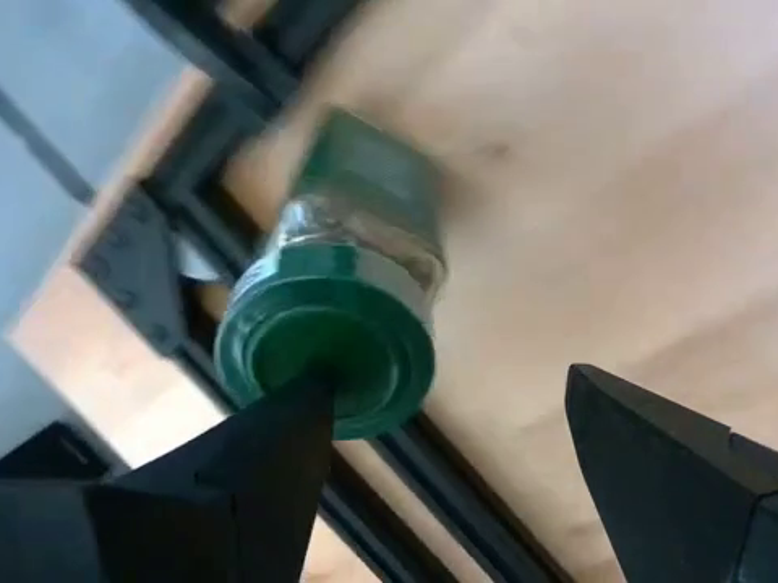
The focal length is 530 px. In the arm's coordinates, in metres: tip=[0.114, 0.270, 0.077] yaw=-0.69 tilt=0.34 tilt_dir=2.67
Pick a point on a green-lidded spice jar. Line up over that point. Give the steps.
Green-lidded spice jar: pixel (334, 297)
Where the gripper would land: (496, 259)
Gap right in the picture ≈ -0.018 m
Gap up in the picture ≈ 0.023 m, after correcting for the viewing angle (in raw pixels, the point is below the landing spot)
Picture right, in the arm's axes = (cos(yaw), sin(yaw)) = (cos(-0.69), sin(-0.69)) = (0.771, -0.637)
Picture up, in the arm's axes = (-sin(yaw), cos(yaw)) = (0.637, 0.771)
Move = gap right × picture right + gap up × picture up = -0.018 × (0.771, -0.637) + 0.023 × (0.637, 0.771) = (0.001, 0.029) m
Target = tip + move = (0.114, 0.270) + (0.001, 0.029) = (0.115, 0.299) m
Length of the move = √(0.001² + 0.029²) = 0.029 m
Lined up already (within 0.02 m)? 0.029 ≥ 0.02, so no
